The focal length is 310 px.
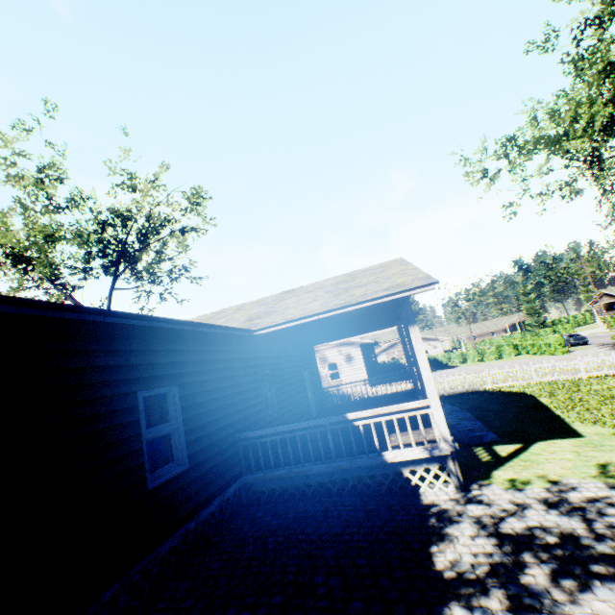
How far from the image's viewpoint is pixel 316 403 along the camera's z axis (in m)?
15.5

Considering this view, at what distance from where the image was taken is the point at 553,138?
48.3 ft

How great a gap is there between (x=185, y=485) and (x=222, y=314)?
7255 mm

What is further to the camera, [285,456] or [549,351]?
[549,351]

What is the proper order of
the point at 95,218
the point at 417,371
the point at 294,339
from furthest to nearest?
the point at 95,218, the point at 294,339, the point at 417,371

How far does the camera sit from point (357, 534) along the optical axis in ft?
17.6

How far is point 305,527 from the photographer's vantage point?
584 centimetres

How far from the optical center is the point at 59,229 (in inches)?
882

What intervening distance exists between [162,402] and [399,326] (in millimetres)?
10249

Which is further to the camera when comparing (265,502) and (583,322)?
(583,322)

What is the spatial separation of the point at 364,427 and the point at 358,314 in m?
4.09

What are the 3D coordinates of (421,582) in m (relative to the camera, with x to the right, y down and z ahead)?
(1.51, 3.65, 4.08)

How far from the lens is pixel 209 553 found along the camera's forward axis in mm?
5680

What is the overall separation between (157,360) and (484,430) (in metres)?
9.82

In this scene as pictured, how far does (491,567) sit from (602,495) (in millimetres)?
3137

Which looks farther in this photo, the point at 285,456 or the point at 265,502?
the point at 285,456

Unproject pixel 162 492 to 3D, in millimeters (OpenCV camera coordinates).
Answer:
(-2488, 3182, 5289)

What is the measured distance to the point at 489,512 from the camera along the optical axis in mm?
5488

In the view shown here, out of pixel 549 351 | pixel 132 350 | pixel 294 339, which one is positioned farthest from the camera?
pixel 549 351

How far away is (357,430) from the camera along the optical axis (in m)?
10.1

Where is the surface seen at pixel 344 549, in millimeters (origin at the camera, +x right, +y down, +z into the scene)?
(603, 3939, 5012)

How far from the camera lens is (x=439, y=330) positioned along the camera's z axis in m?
61.0

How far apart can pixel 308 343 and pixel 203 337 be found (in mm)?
8856
